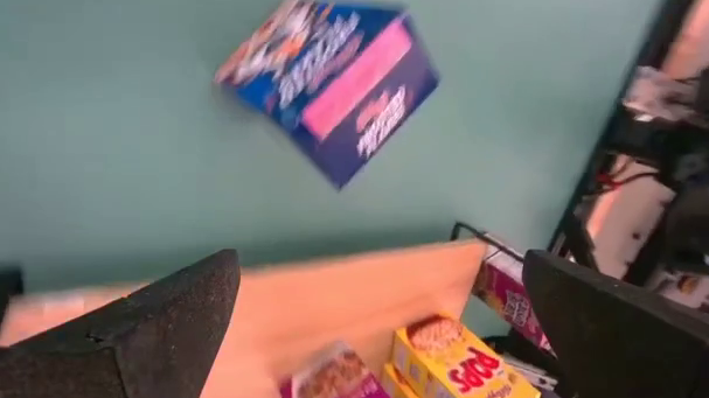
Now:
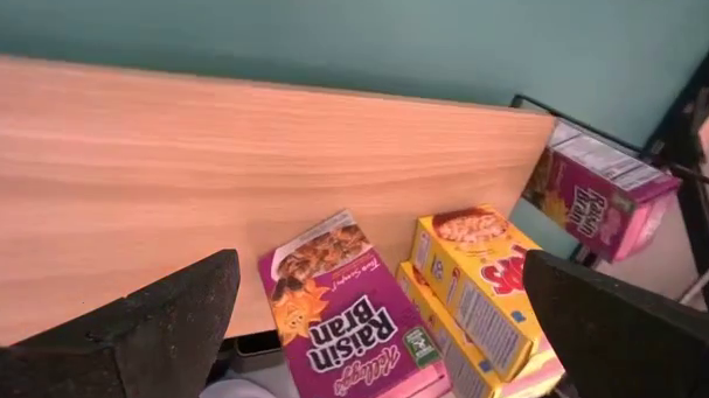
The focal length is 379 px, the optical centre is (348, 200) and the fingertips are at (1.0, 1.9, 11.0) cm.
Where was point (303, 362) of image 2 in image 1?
out of view
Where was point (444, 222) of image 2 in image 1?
[415, 333]
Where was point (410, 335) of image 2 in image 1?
out of view
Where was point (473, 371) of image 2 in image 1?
out of view
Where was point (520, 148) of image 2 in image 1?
[462, 268]
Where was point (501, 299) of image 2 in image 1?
out of view
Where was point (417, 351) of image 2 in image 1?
out of view
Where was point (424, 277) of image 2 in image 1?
[404, 376]
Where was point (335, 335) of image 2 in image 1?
out of view
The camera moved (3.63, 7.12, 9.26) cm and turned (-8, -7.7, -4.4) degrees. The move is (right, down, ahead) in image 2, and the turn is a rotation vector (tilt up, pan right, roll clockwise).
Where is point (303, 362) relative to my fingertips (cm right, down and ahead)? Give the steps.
In image 1: out of view, so can't triangulate
Depth ≈ 19.5 cm
Right of the camera = (x - centre x) · depth / focal length = (303 - 348) · 19.5 / 379 = -2.3 cm
Down from the camera = (y - centre y) · depth / focal length = (362 - 200) · 19.5 / 379 = 8.3 cm
Offset = (right, down, depth) - fingertips = (-2.3, 8.3, 19.5) - (1.0, 1.9, 11.0) = (-3.3, 6.4, 8.5) cm
Between the fingers? no
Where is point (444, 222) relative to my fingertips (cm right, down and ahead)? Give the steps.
In image 1: (415, 333)
Lens distortion: small
Corrected for the turn = (415, 333) rotated by (8, 7.7, 4.4) degrees = (457, 286)
Disparity in y = 286 - 222 = 64 px
Pixels from centre = 286 - 200 = 86 px
Depth = (focal length · move down - pixels from centre · move ahead) / disparity = (379 · 7.12 - 86 · 9.26) / 64 = (2698.48 - 796.36) / 64 = 1902.12 / 64 = 29.7 cm
Right of the camera = (x - centre x) · depth / focal length = (444 - 348) · 29.7 / 379 = 7.5 cm
Down from the camera = (y - centre y) · depth / focal length = (222 - 200) · 29.7 / 379 = 1.7 cm
Offset = (right, down, depth) - fingertips = (7.5, 1.7, 29.7) - (1.0, 1.9, 11.0) = (6.5, -0.2, 18.7) cm
Between the fingers? no
